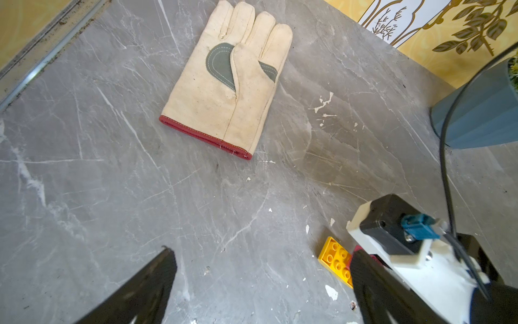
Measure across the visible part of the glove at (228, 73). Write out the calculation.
Real span ~ 13.4 cm
Edge pixels: (189, 56), (274, 93)
Span in the image = sqrt((274 - 189)**2 + (93 - 56)**2) = 93 px
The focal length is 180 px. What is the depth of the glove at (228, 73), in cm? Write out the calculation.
Depth = focal length * real span / span in the image = 180 * 13.4 / 93 = 25.9 cm
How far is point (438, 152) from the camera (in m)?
0.386
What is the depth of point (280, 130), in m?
0.286
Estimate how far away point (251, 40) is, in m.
0.298
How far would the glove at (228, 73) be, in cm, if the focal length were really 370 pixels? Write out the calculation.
Depth = focal length * real span / span in the image = 370 * 13.4 / 93 = 53.3 cm
